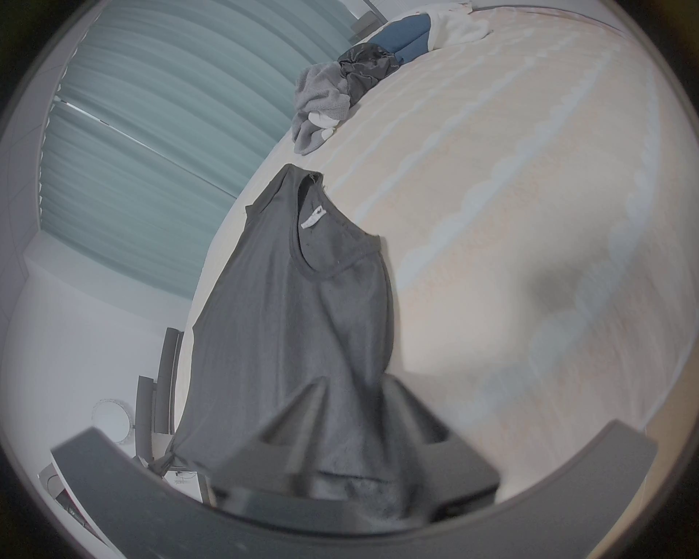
Find the distance between the spot at (x=281, y=370) and the camera. Use centimeters. No need to be exact. Answer in JSON. Answer: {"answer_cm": 15}
Find the distance between the spot at (x=397, y=268) and the camera. Use centimeters. No need to be exact. Answer in JSON. Answer: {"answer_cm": 12}
Find the distance between the spot at (x=490, y=182) and the camera. Use centimeters. No need to be exact. Answer in JSON. Answer: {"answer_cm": 9}
Find the distance between the spot at (x=372, y=183) and the camera. Use centimeters. No need to be exact. Answer in JSON. Answer: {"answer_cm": 16}
Find the distance between the spot at (x=402, y=195) and the camera. Use centimeters. No need to be exact. Answer in JSON. Answer: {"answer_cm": 13}
Find the distance between the spot at (x=453, y=268) and the camera. Use centimeters. No need to be exact. Answer in JSON. Answer: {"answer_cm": 9}
What's the camera's distance to the spot at (x=481, y=365)? Use centimeters. No need to be exact. Answer in JSON. Answer: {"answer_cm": 7}
